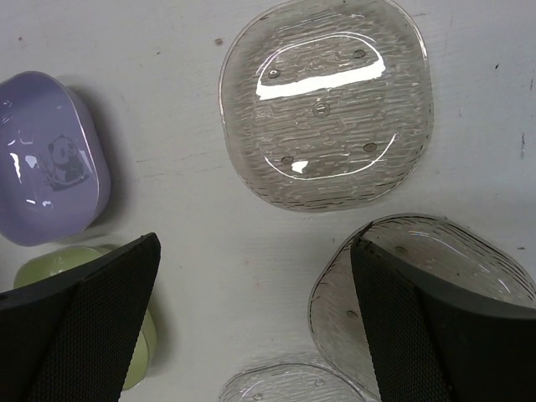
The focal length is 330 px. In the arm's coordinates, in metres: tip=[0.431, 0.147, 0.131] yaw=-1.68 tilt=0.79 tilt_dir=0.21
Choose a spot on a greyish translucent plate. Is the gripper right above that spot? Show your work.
Greyish translucent plate: at (327, 106)
Going straight down, the gripper lands at: (304, 206)
Offset right in the image: about 0.015 m
Offset up in the image: about 0.076 m
Image right, in the arm's axes = (cos(yaw), sin(yaw)) = (cos(-1.68), sin(-1.68)) = (-0.109, -0.994)
Image up, in the arm's axes = (-sin(yaw), cos(yaw)) = (0.994, -0.109)
Move = offset right * image right + offset up * image up = 0.015 * (-0.109, -0.994) + 0.076 * (0.994, -0.109) = (0.074, -0.023) m
Target = tip + move = (0.431, 0.147) + (0.074, -0.023) = (0.505, 0.124) m
Length of the move = sqrt(0.074^2 + (-0.023)^2) = 0.077 m
Lined up (within 0.02 m)? 0.077 >= 0.02, so no
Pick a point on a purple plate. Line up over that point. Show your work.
Purple plate: at (54, 175)
Going straight down, the gripper lands at: (304, 206)
Offset right in the image: about -0.252 m
Offset up in the image: about 0.019 m
Image right, in the arm's axes = (cos(yaw), sin(yaw)) = (cos(-1.68), sin(-1.68)) = (-0.109, -0.994)
Image up, in the arm's axes = (-sin(yaw), cos(yaw)) = (0.994, -0.109)
Move = offset right * image right + offset up * image up = -0.252 * (-0.109, -0.994) + 0.019 * (0.994, -0.109) = (0.046, 0.248) m
Target = tip + move = (0.431, 0.147) + (0.046, 0.248) = (0.477, 0.395) m
Length of the move = sqrt(0.046^2 + 0.248^2) = 0.252 m
Lined up before moving (within 0.02 m)? 0.252 >= 0.02, so no
